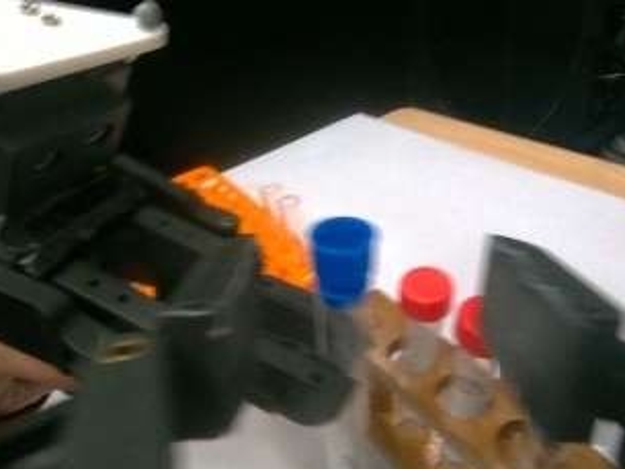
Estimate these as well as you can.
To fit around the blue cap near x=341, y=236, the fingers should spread 1.3cm.
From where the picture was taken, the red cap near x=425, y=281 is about 17.3cm away.
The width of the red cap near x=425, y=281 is 1.9cm.
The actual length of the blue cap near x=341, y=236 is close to 2.3cm.
